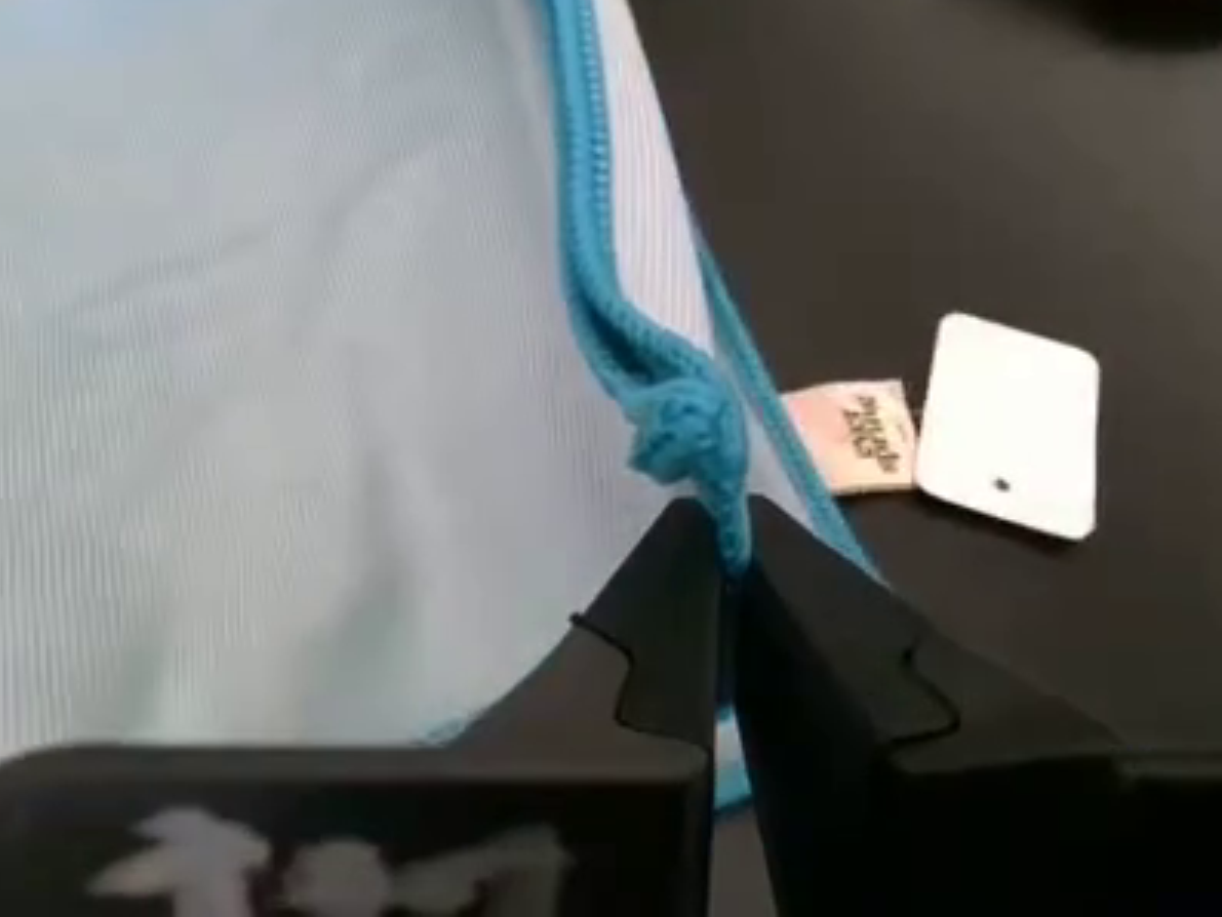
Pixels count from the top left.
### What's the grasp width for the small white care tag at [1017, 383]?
1.4 inches

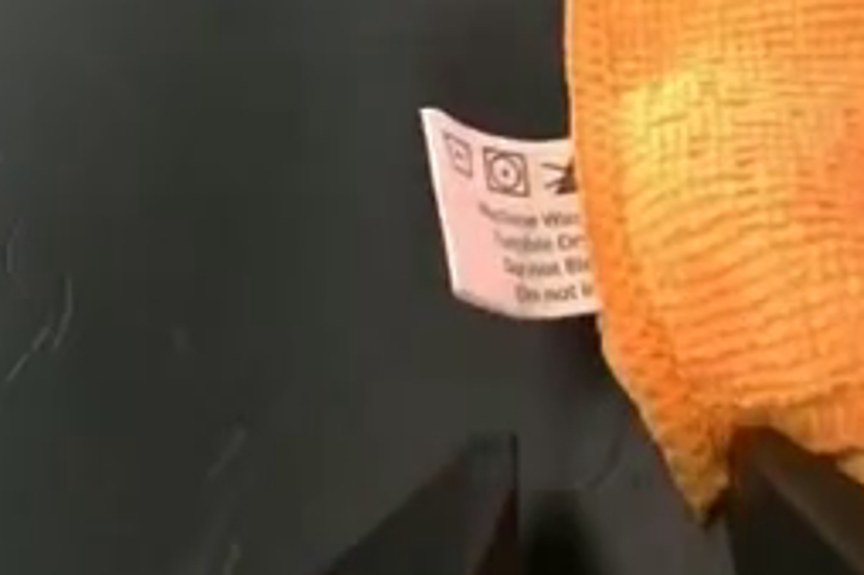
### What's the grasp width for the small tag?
0.6 inches

